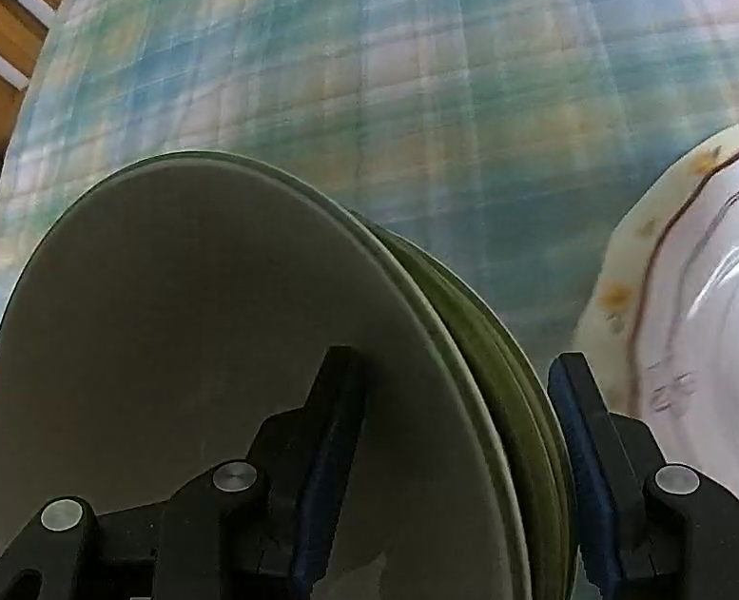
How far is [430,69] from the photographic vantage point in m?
0.29

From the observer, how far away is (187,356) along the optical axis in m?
0.13

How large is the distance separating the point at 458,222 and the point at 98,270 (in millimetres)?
183

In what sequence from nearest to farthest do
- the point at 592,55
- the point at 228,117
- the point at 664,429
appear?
1. the point at 664,429
2. the point at 592,55
3. the point at 228,117

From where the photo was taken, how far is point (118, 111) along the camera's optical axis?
1.273 feet

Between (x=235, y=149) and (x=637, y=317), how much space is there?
24.3 centimetres

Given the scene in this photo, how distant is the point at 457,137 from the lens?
0.28 meters

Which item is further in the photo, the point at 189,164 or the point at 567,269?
the point at 567,269

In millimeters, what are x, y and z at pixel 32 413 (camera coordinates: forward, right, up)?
(120, -79, -29)

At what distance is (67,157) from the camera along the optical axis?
15.66 inches

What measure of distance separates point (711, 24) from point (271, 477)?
296 millimetres

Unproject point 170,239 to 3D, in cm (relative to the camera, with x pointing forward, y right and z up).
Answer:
(10.7, -3.8, 1.1)

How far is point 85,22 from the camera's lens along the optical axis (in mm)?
456

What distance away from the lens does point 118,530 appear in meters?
0.08

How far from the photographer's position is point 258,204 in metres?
0.09

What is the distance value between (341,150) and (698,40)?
0.20 meters

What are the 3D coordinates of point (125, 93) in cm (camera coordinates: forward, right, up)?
(39.2, -18.7, 14.6)

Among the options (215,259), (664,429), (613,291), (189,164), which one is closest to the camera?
(189,164)

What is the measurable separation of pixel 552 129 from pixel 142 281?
0.687 feet

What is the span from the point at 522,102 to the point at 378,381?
208 millimetres

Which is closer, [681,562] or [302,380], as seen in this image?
[681,562]

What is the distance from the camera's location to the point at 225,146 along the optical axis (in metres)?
0.33

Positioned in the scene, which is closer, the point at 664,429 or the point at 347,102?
the point at 664,429
